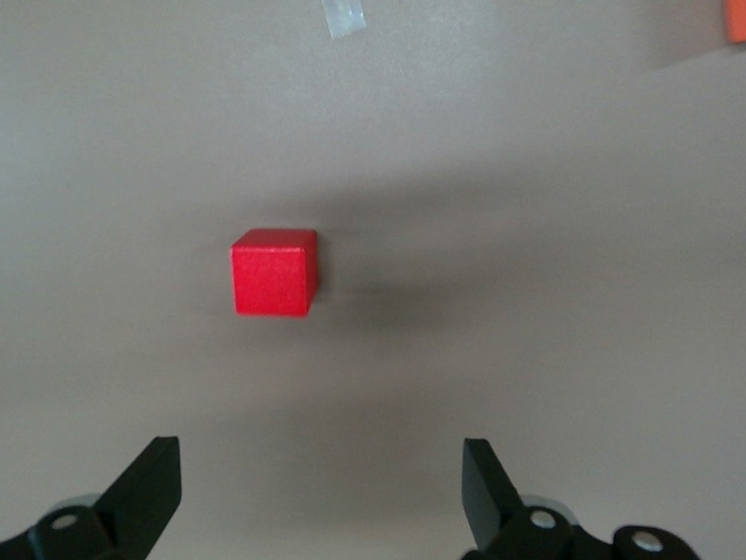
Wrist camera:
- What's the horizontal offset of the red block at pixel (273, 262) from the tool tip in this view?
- For the red block at pixel (273, 262): 4.1 cm left.
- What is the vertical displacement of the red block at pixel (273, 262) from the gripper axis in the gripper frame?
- Go 5.3 cm up.
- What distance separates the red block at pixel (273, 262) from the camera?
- It's 30.6 cm away.
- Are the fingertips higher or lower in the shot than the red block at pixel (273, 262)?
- In the shot, the fingertips appear lower than the red block at pixel (273, 262).
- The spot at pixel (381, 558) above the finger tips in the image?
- No.
